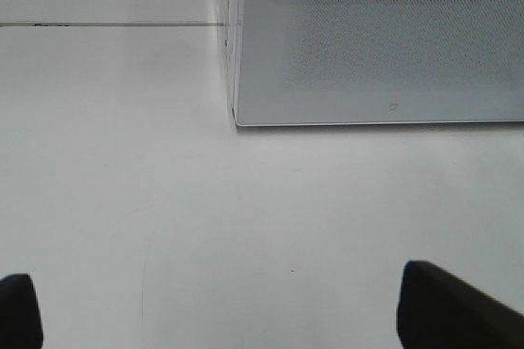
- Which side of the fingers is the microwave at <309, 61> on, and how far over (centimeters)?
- 9.5 cm right
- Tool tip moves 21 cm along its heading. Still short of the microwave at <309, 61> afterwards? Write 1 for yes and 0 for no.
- 1
